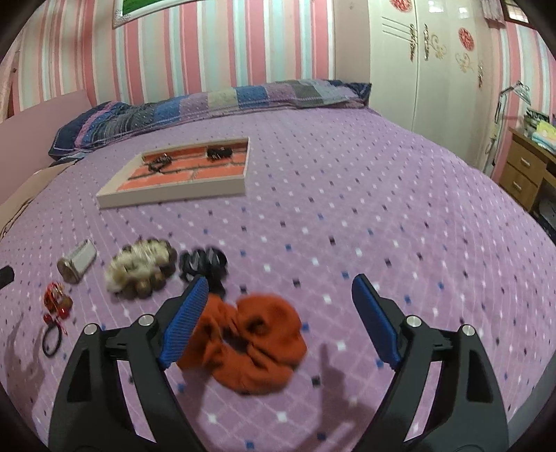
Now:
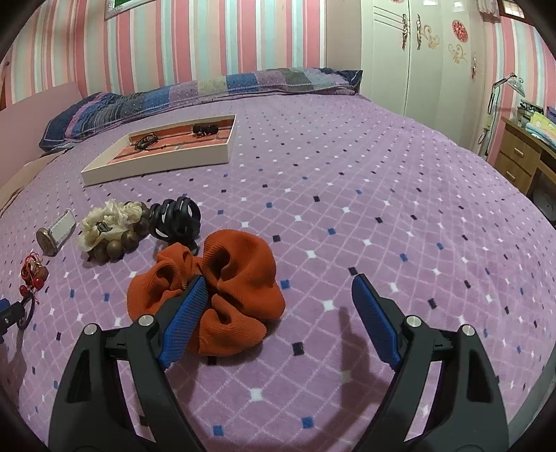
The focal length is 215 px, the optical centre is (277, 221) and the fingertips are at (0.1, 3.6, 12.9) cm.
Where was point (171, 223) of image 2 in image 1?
[201, 271]
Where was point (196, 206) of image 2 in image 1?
[223, 254]
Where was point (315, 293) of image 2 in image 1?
[330, 335]
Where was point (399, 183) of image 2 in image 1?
[408, 219]
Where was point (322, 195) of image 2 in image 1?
[337, 237]
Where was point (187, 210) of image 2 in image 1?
[216, 260]
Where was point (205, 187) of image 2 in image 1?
[226, 224]
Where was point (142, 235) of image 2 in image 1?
[169, 274]
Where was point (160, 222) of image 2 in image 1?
[190, 271]
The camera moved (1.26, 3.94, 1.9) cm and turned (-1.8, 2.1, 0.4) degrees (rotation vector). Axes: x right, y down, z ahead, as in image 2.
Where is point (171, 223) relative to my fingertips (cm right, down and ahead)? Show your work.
Match in image 1: (201, 271)
Lens distortion: too large to triangulate
Depth ~ 15.8 cm
Right of the camera ~ -8.5 cm
Down from the camera ~ 0.1 cm
From the fingertips = (right, down, depth) - fingertips = (-8.5, 0.1, 15.8) - (0.1, 3.6, 12.9) = (-8.6, -3.5, 2.9) cm
Between the fingers? no
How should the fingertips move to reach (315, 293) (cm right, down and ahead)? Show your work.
Match in image 1: (330, 335)
Lens distortion: too large to triangulate
Depth ~ 14.2 cm
Right of the camera ~ 2.6 cm
Down from the camera ~ 5.0 cm
From the fingertips = (right, down, depth) - fingertips = (2.6, 5.0, 14.2) - (0.1, 3.6, 12.9) = (2.5, 1.4, 1.3) cm
Between the fingers? maybe
